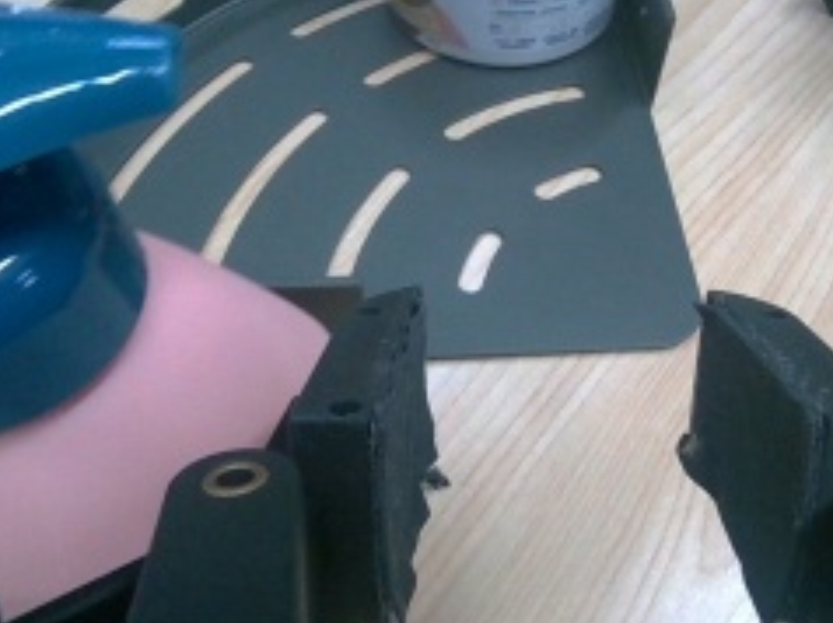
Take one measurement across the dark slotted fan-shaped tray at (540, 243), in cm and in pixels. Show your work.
Real size ≈ 18.8 cm
Edges: (113, 133), (652, 133)
Apparent size = 652 - 113 = 539 px
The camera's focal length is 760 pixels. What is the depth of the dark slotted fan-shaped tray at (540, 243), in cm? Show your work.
Distance from the camera = focal length × real size / apparent size = 760 × 18.8 / 539 = 26.5 cm
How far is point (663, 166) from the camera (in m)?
0.263
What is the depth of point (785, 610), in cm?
8.1
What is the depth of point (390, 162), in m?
0.259
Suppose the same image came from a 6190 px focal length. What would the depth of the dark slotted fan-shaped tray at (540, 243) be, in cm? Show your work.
Distance from the camera = focal length × real size / apparent size = 6190 × 18.8 / 539 = 215.9 cm
